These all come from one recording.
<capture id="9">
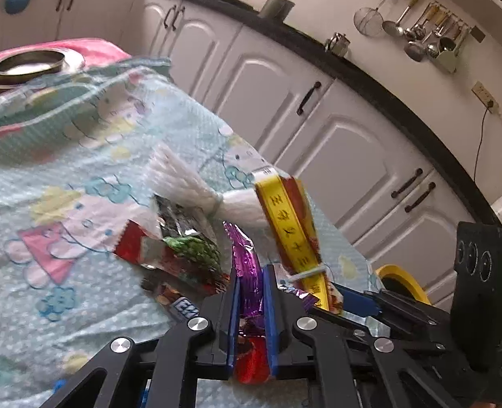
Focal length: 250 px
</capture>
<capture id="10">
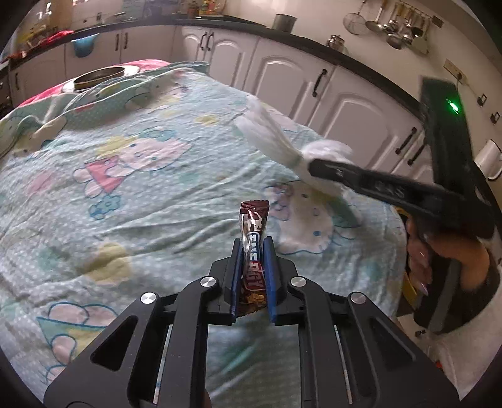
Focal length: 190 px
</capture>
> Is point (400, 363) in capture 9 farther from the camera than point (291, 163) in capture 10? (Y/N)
N
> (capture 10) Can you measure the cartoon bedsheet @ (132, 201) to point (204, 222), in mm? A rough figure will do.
~62 mm
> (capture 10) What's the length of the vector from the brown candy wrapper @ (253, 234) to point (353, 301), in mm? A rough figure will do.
~72 mm
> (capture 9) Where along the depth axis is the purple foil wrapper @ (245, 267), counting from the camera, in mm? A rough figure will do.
~120 mm
